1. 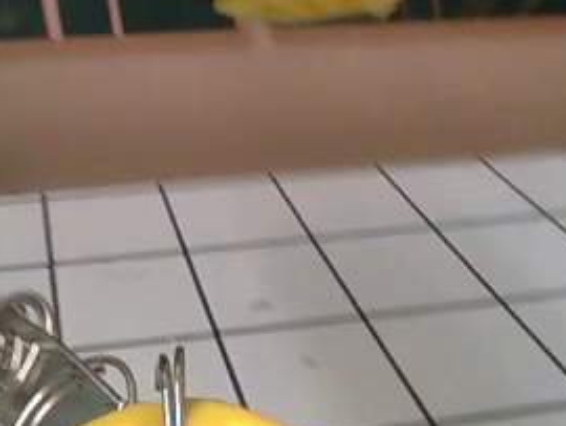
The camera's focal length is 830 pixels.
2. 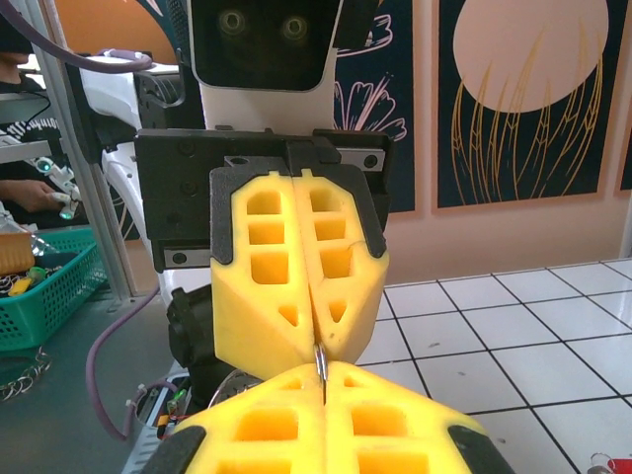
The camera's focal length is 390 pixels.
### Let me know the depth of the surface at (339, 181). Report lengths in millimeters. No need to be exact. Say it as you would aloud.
One hundred thirty-four millimetres

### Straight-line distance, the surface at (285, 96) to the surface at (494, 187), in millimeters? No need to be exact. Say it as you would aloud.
Six hundred seventy-seven millimetres

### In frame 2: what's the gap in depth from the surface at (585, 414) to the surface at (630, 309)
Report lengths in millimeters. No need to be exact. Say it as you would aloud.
One hundred fifty-nine millimetres

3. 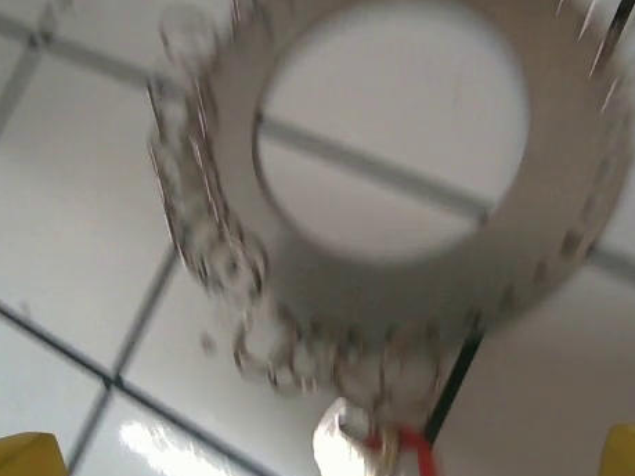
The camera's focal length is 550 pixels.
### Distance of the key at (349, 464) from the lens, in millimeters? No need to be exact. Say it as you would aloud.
One hundred fifty-six millimetres

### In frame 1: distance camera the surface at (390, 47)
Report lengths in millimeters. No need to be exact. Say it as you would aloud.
Seven hundred ninety-six millimetres

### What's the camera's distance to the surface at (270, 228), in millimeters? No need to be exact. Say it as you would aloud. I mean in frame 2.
One hundred sixteen millimetres

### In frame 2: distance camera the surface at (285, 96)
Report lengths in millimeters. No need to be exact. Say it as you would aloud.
One hundred forty-six millimetres

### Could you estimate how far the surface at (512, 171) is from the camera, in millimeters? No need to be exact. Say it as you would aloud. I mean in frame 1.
Seven hundred eighty-one millimetres

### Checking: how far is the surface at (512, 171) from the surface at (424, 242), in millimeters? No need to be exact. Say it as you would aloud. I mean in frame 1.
One hundred sixty-seven millimetres

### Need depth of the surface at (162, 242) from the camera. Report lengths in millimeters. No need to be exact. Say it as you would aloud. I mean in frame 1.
Six hundred thirty-two millimetres

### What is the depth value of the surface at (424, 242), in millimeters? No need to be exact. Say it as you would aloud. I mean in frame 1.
Six hundred fifty-nine millimetres

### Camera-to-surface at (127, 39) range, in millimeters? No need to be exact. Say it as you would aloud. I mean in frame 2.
Six hundred twenty millimetres

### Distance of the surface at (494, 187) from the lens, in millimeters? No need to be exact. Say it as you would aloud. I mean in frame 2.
Seven hundred twenty-seven millimetres

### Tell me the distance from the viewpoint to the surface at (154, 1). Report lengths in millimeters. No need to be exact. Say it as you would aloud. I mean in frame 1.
Seven hundred six millimetres

